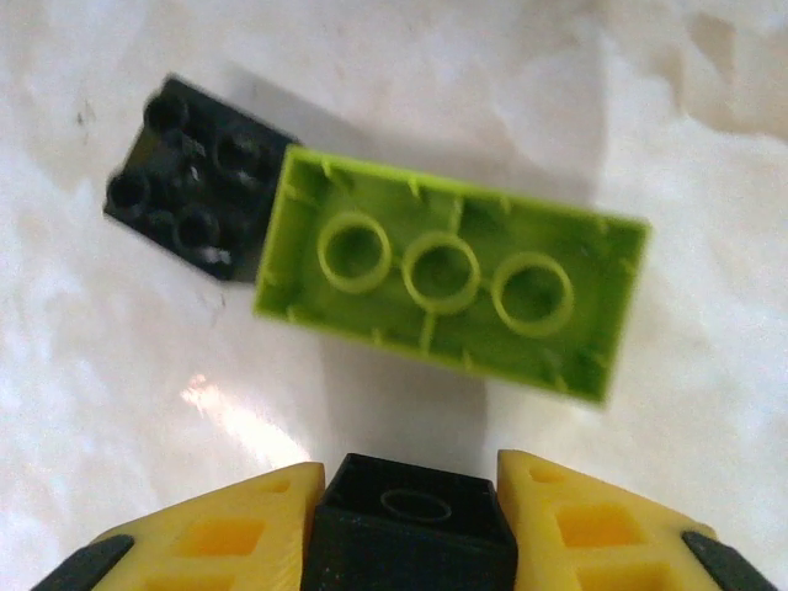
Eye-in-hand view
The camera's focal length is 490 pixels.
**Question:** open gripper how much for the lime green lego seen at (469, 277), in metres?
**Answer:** 0.031 m

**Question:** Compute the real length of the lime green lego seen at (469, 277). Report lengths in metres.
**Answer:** 0.063 m

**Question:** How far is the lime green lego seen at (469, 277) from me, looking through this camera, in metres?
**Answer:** 0.087 m

